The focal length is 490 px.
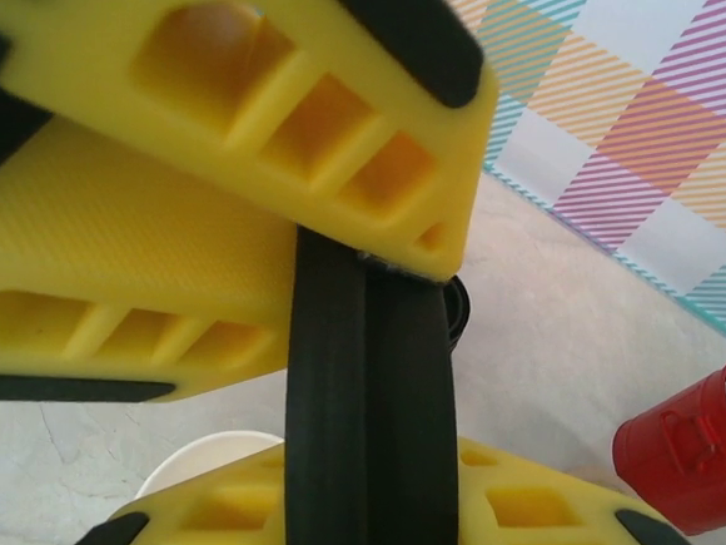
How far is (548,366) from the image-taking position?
42.8cm

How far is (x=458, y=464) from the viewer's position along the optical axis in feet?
0.243

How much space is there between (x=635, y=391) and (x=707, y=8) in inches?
13.02

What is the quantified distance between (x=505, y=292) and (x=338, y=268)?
0.426 meters

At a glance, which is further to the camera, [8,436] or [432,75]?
[8,436]

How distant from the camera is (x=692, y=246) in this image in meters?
0.509

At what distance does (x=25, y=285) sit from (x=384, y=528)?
0.171 ft

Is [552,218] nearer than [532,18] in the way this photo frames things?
No

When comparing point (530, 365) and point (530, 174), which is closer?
point (530, 365)

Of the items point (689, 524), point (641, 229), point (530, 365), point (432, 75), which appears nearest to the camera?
point (432, 75)

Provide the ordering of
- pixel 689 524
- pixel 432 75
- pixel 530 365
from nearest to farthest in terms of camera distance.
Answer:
1. pixel 432 75
2. pixel 689 524
3. pixel 530 365

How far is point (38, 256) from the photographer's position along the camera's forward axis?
0.149ft

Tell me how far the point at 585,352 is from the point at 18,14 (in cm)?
48.2

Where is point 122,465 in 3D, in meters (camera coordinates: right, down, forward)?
(-0.149, 0.120, 0.305)

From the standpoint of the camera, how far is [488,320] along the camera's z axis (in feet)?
1.457

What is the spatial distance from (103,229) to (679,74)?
0.527 meters

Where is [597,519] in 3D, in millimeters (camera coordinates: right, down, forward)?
(29, 31, 60)

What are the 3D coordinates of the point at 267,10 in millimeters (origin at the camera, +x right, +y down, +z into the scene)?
(-7, -19, 35)

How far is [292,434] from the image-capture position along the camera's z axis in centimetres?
5.9

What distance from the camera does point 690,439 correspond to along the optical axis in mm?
318

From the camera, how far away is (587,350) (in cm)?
45.0

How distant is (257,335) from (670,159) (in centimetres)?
53.1

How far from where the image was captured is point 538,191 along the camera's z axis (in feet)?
1.912
